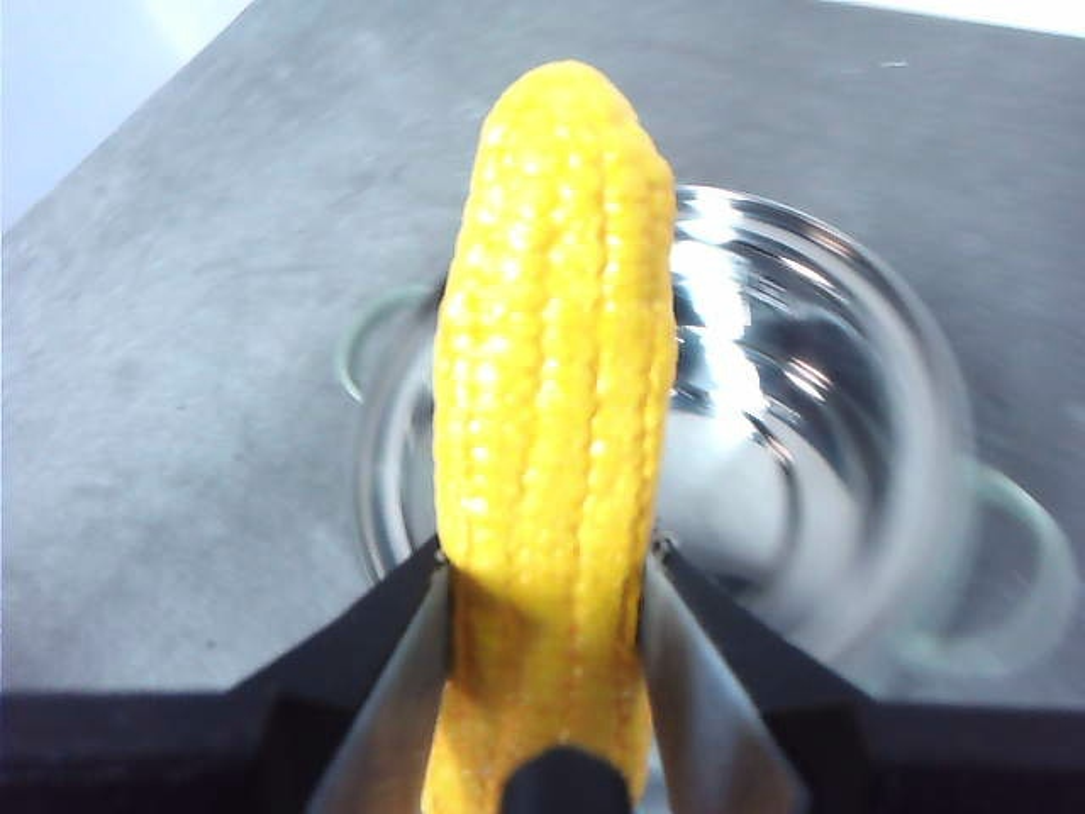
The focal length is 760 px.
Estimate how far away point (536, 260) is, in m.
0.105
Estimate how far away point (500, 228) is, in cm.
10.6
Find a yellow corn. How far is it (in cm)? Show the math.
Pixel: (551, 426)
Opposite edges: (435, 435), (660, 443)
Size in pixels = √((660 − 435)² + (443 − 435)²) = 225 px
True size ≈ 3.3 cm
Distance = focal length × true size ÷ size in pixels = 760 × 3.3 ÷ 225 = 11.1 cm
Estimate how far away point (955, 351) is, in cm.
42.0
